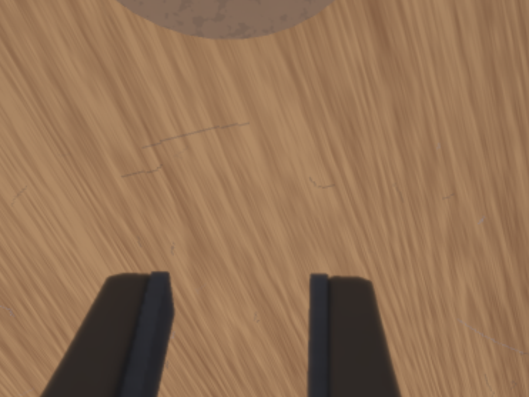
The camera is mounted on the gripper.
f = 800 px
Tell me the sideways offset of the point at column 476, row 134 relative to the end effector. (in m)
=> 0.061 metres to the right.
How far away from the fingertips is the point at column 285, row 29? (in m)
=> Around 0.140 metres.
How far is the point at column 253, row 126 from the end of the gripper fingers? (in m)
=> Around 0.156 metres.
How far should I advance the hand so its fingertips are level with the point at column 476, row 134? (in m)
=> Around 0.141 metres.
